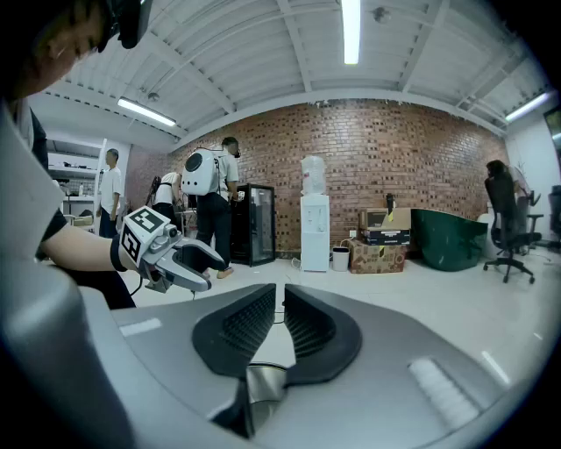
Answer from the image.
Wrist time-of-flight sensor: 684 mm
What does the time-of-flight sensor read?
684 mm

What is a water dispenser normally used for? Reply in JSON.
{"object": "water dispenser", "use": "serving drinking water"}

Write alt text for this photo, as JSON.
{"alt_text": "Fisheye view past a black gripper into a bright room with a brick wall, a white water dispenser, cardboard boxes and several people."}

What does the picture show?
A wide-angle view from a gripper shows people standing in a white-floored room with a brick wall, a water dispenser, stacked boxes and office chairs.

Camera distance of pixel x=337, y=160?
~1.68 metres

